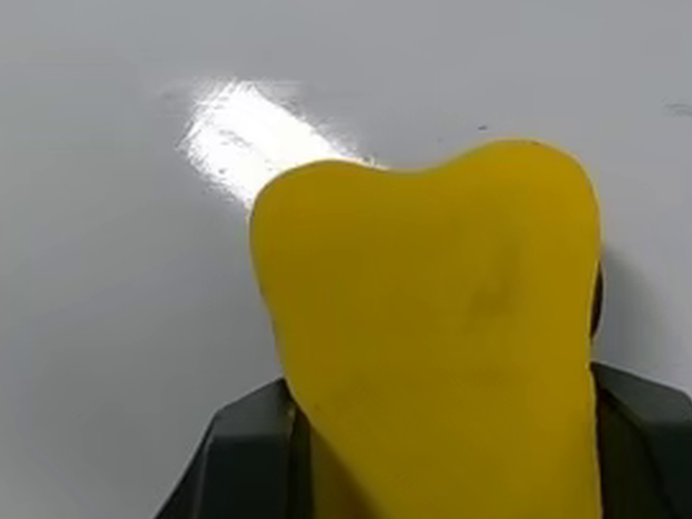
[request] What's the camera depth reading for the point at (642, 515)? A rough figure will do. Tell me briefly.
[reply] I'd estimate 78 mm.
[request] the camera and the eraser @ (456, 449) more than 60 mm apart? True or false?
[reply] true
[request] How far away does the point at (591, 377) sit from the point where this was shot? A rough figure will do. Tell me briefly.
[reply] About 91 mm from the camera.
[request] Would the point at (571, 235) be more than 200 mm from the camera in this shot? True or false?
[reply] false
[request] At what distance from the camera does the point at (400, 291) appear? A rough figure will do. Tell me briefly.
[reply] I'd estimate 92 mm.
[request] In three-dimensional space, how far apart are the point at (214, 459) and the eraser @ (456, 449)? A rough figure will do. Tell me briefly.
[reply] Around 24 mm, point to point.
